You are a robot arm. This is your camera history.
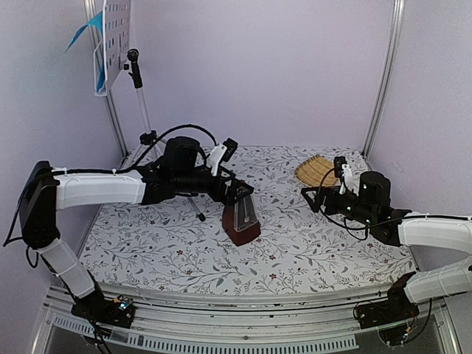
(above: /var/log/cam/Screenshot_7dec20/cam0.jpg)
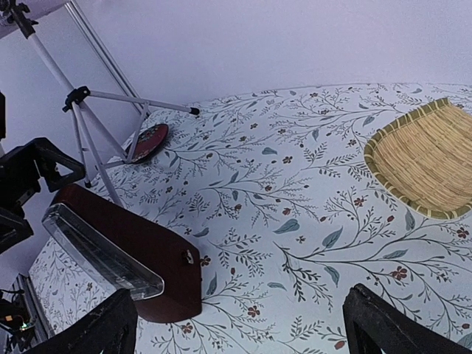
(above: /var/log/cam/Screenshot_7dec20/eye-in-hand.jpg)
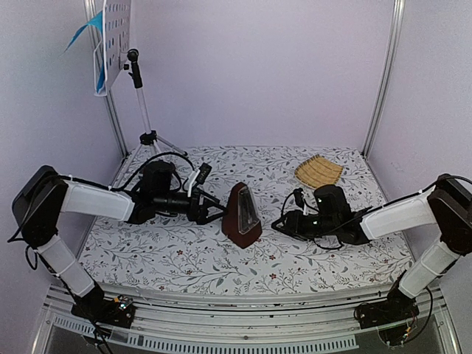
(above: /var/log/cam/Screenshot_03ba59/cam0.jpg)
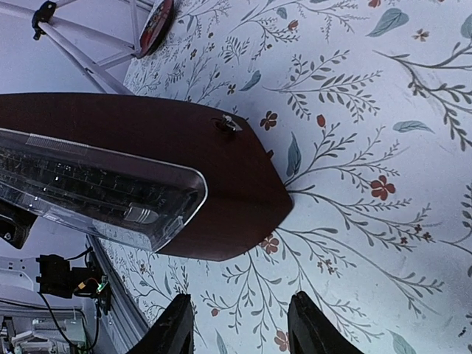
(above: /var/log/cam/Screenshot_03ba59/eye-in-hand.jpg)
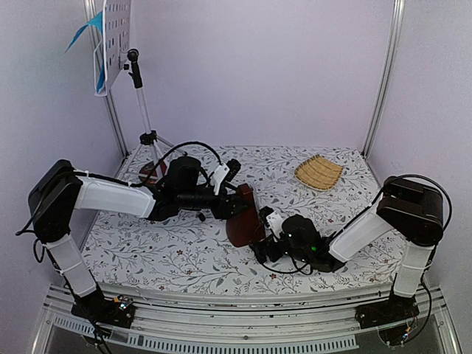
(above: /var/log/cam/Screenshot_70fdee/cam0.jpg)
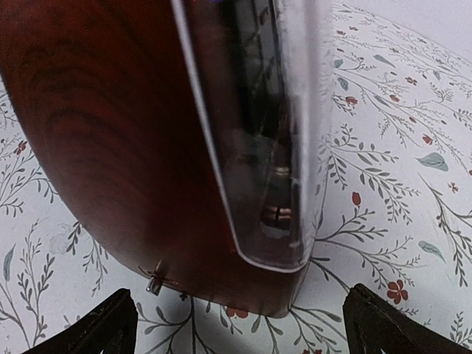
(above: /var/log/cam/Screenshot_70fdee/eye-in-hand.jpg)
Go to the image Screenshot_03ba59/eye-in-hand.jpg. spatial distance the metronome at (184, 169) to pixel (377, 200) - 4.2 inches
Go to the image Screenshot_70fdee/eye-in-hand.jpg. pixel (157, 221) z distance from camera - 2.8 inches
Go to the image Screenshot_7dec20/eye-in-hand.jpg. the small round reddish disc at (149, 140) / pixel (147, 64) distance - 10.0 inches
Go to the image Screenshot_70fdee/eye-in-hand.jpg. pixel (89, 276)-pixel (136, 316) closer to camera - pixel (136, 316)
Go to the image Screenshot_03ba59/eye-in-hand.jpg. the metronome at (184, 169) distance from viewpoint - 5.1 inches
